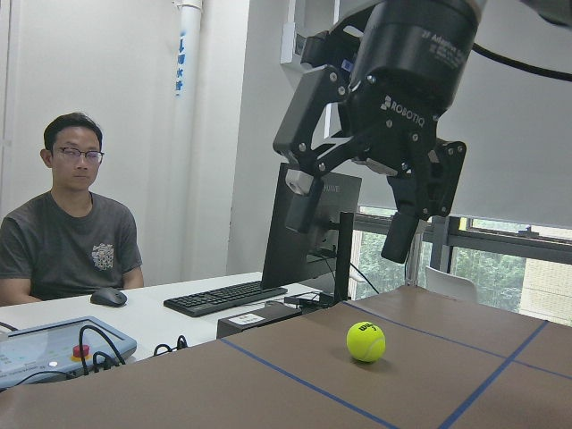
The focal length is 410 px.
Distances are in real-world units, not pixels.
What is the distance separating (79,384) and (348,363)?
41.6 cm

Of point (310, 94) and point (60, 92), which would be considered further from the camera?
point (60, 92)

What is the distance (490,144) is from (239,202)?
4.857 feet

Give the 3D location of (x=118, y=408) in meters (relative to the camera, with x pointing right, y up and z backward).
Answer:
(-0.208, -0.239, -0.514)

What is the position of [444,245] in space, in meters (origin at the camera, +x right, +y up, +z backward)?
(1.012, -0.186, -2.649)

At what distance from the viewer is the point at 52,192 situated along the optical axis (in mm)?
1485

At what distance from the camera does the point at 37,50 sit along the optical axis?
2.130 metres

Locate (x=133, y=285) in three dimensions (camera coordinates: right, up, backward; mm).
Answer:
(-595, -271, -1620)

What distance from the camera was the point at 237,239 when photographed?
245.3 centimetres

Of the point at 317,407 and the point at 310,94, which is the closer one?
the point at 310,94

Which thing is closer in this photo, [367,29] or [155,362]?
[367,29]

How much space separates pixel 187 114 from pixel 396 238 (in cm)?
245.8

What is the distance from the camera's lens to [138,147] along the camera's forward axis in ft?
8.422

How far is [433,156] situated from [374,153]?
58 mm

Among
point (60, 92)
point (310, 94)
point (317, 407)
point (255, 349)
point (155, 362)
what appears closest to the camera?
point (310, 94)

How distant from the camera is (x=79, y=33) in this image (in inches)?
89.25

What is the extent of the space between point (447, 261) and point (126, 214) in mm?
1986

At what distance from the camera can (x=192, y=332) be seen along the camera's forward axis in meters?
1.046

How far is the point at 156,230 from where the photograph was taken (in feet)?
8.879

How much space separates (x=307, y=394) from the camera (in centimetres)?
59.5

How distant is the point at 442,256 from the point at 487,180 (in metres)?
0.564

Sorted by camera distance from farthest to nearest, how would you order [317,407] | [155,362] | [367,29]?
1. [155,362]
2. [317,407]
3. [367,29]

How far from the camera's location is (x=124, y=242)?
5.348 feet
